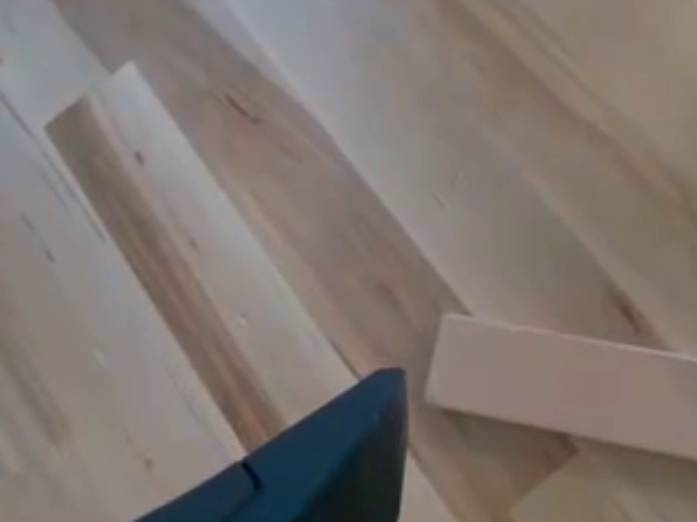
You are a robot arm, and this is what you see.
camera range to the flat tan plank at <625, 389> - 21.9 centimeters
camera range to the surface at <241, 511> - 6.7 centimeters
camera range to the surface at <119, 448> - 27.3 centimeters
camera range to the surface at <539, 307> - 23.6 centimeters
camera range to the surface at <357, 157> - 27.3 centimeters
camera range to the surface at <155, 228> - 29.3 centimeters
